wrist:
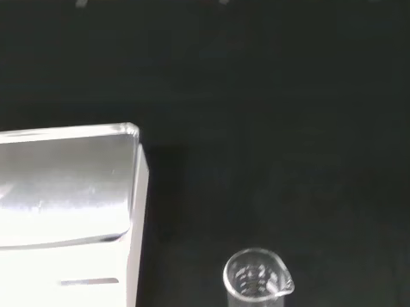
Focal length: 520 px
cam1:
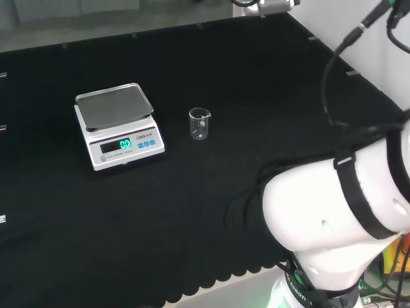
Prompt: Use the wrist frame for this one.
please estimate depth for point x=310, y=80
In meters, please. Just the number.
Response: 0.753

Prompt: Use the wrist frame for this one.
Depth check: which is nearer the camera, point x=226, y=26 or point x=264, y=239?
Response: point x=264, y=239

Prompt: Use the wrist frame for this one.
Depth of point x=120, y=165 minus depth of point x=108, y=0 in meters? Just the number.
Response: -0.402

